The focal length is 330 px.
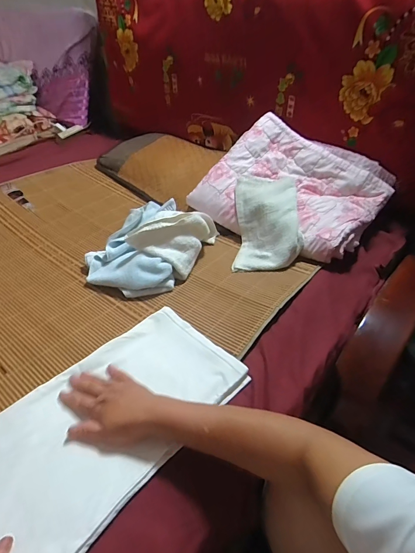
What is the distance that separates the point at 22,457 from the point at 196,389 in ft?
0.856

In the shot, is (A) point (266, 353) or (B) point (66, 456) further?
(A) point (266, 353)

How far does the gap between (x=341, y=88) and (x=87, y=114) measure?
116.7 cm

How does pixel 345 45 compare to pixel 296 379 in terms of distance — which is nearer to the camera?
pixel 296 379

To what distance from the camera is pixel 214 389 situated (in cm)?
54.4

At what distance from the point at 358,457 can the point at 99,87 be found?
1677mm

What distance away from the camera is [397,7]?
2.427ft

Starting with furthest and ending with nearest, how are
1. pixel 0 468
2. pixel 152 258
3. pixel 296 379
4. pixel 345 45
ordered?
1. pixel 345 45
2. pixel 152 258
3. pixel 296 379
4. pixel 0 468

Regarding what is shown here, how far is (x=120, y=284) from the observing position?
739mm

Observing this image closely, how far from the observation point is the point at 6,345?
0.625 metres

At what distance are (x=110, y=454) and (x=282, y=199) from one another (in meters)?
0.675

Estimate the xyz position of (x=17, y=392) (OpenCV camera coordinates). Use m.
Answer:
(-0.315, 0.193, 0.555)

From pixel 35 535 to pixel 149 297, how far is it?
441mm

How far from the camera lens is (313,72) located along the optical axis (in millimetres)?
894

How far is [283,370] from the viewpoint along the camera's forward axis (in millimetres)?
578

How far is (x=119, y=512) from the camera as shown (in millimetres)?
411

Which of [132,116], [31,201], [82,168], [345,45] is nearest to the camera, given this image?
[345,45]

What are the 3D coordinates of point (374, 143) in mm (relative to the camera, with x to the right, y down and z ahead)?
(462, -368, 926)

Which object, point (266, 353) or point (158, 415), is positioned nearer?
point (158, 415)

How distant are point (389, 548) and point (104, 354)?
0.481 meters

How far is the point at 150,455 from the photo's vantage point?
1.508 ft

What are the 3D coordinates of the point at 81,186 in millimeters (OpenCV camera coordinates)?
(-426, -304, 1132)

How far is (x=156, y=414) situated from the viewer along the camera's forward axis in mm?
464
